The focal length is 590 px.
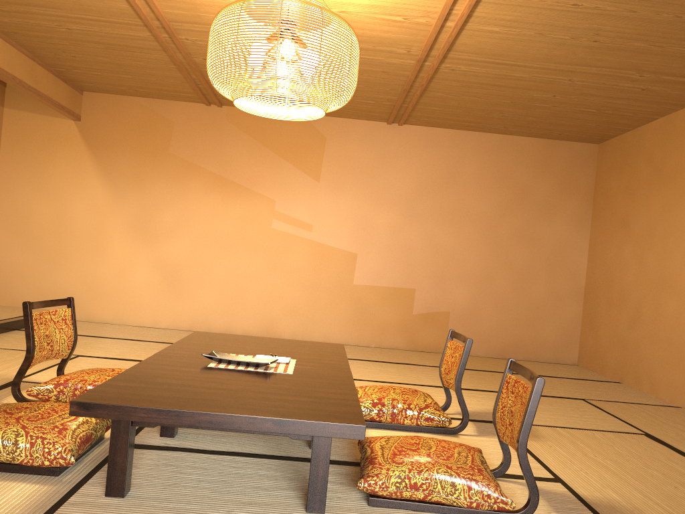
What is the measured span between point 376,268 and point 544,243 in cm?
191

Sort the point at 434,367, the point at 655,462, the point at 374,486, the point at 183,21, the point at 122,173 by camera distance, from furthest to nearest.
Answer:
the point at 122,173, the point at 434,367, the point at 183,21, the point at 655,462, the point at 374,486

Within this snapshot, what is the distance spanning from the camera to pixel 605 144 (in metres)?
6.50

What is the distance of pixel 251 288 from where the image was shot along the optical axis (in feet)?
21.5

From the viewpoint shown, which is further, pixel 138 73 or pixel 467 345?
pixel 138 73

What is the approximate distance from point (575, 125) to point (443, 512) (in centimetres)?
486

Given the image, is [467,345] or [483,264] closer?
[467,345]

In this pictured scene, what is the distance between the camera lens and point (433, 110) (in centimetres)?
593

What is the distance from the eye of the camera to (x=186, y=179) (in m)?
6.52

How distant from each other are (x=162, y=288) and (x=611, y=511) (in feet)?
17.1

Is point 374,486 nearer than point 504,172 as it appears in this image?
Yes

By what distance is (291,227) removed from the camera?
6565 mm

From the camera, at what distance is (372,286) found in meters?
6.61

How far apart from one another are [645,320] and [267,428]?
14.9ft

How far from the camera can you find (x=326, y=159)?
6571 millimetres

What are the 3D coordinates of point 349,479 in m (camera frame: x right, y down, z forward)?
(0.03, 0.88, 2.48)

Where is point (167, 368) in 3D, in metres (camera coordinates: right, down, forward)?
(-0.78, 0.45, 2.65)

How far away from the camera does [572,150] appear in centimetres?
667

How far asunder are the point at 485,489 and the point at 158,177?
17.5 ft

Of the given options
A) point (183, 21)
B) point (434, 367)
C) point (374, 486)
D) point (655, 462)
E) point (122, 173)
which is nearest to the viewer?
point (374, 486)

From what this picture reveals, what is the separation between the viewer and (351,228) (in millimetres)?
6589

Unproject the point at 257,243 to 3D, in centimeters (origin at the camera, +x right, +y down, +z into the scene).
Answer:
(-94, -28, 656)

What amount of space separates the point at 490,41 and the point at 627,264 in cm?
292
